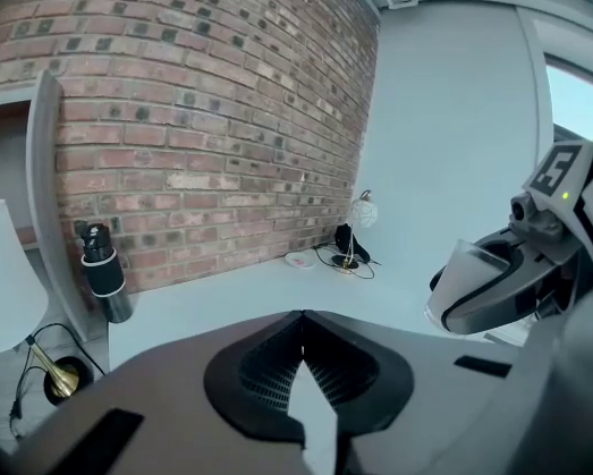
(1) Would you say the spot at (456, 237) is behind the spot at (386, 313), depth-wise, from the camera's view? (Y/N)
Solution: Y
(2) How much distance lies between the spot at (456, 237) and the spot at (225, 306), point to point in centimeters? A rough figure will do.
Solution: 122 cm
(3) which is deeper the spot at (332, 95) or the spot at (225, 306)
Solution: the spot at (332, 95)
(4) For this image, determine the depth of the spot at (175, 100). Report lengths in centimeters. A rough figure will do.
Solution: 32 cm
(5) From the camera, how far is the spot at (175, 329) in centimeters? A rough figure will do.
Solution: 36 cm
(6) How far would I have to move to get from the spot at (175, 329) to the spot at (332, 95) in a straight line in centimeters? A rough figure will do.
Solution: 110 cm
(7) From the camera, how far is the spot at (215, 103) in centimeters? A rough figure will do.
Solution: 39 cm
